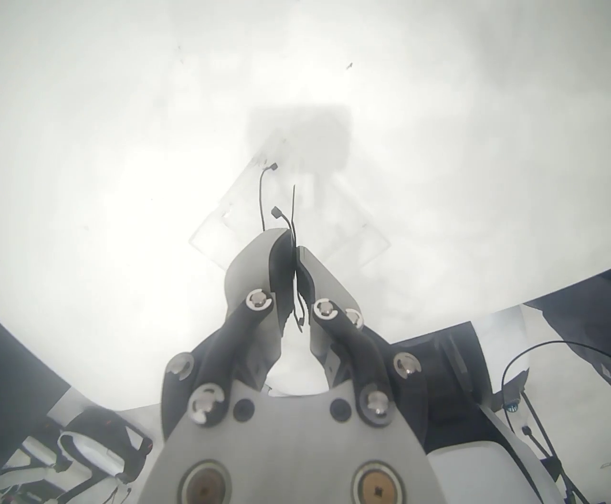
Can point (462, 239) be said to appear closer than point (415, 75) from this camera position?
No

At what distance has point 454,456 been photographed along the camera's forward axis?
35.4cm

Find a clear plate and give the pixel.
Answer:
[355,233]

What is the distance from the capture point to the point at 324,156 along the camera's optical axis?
0.156 m

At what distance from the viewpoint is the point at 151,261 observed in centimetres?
21.3

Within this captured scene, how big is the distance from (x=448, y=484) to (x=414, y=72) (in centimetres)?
53.8

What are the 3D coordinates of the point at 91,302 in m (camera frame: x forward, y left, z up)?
(0.249, 0.235, -0.058)

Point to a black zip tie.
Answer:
(293, 210)

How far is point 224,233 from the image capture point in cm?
19.1

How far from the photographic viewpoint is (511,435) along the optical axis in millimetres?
420

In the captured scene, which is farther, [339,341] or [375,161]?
[375,161]

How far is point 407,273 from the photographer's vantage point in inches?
7.51

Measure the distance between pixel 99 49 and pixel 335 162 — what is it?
179mm

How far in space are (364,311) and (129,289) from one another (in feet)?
0.791

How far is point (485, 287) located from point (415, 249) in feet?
0.247

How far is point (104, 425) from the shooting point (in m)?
1.703

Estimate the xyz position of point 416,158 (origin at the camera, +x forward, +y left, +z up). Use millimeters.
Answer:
(151, -80, 63)

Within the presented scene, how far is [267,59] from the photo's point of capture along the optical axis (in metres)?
0.134

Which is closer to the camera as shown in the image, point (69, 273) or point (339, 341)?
point (339, 341)
